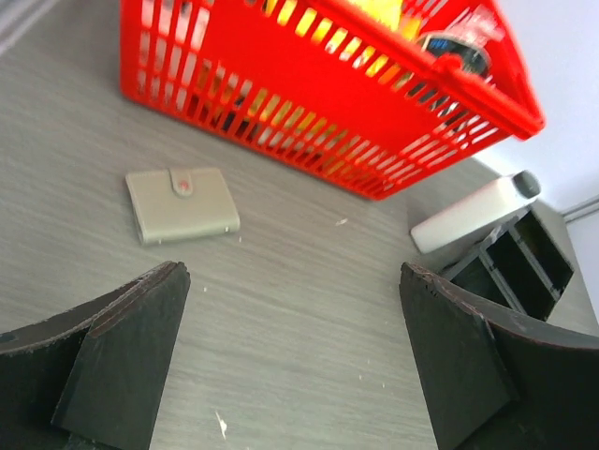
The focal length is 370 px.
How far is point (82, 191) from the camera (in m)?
0.349
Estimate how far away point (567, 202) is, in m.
0.933
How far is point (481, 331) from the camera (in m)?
0.084
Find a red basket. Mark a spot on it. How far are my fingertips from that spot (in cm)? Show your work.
Where the fingertips would meet: pixel (292, 272), depth ≈ 14.9 cm
Red basket: pixel (231, 69), depth ≈ 35.9 cm
Ahead = object depth - fingertip depth = 35.9 - 14.9 = 21.0 cm
Right of the fingertips ≈ -6.4 cm
Down from the fingertips ≈ -17.2 cm
Distance = √(ahead² + right² + down²) = √(21.0² + (-6.4)² + (-17.2)²) = 27.9 cm
